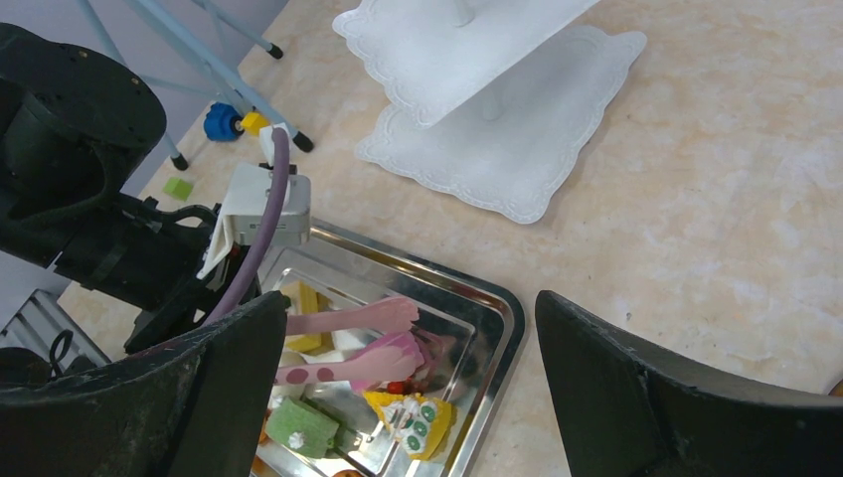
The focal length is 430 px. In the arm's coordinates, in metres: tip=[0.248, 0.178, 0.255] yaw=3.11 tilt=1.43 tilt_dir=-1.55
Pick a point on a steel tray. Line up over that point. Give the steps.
Steel tray: at (352, 267)
Where the gripper would land: (523, 415)
Error right in the picture ≈ -0.163 m
Error up in the picture ≈ 0.161 m
Picture right, in the arm's axes = (cos(yaw), sin(yaw)) = (cos(3.11), sin(3.11)) = (-1.000, 0.032)
Picture up, in the arm's axes = (-sin(yaw), cos(yaw)) = (-0.032, -1.000)
Move = error right × picture right + error up × picture up = -0.163 × (-1.000, 0.032) + 0.161 × (-0.032, -1.000) = (0.158, -0.166) m
Target = tip + move = (0.248, 0.178) + (0.158, -0.166) = (0.406, 0.012) m
Distance to move = √(0.158² + (-0.166)²) = 0.229 m
Lined up already (within 0.02 m)? 0.229 ≥ 0.02, so no
